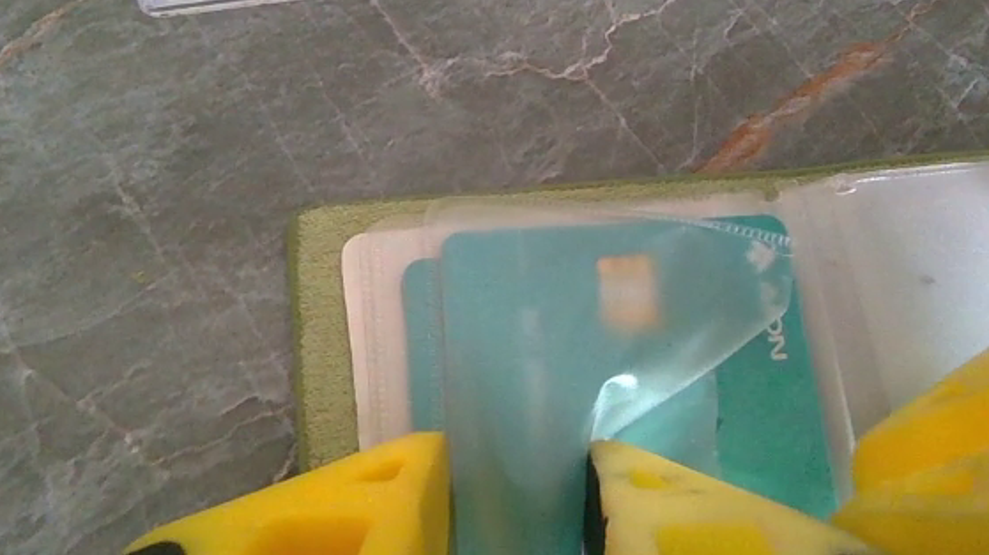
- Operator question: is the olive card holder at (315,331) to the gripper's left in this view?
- Yes
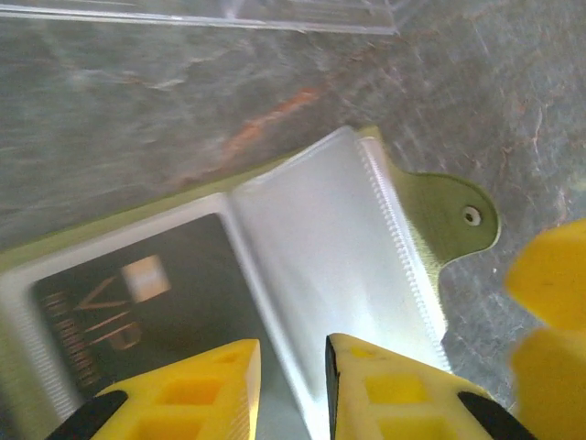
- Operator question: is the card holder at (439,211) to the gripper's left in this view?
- No
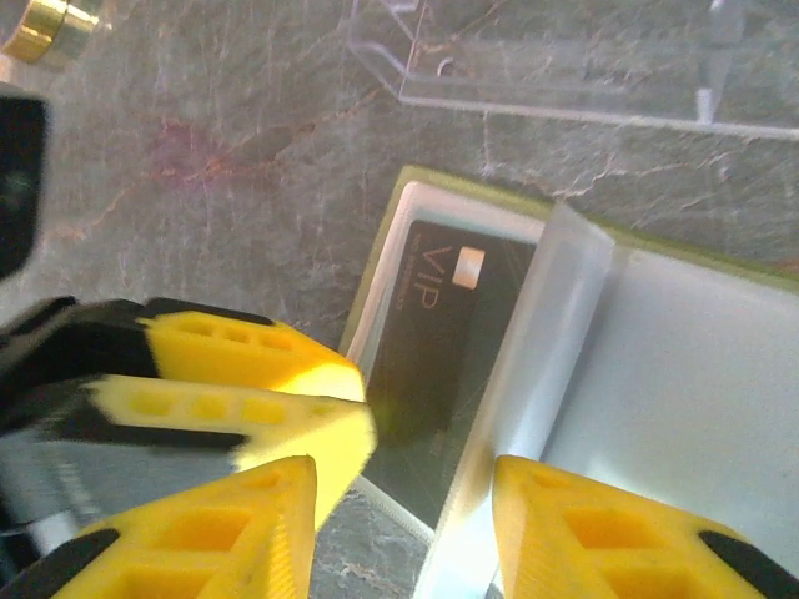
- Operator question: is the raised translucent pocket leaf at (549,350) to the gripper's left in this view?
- No
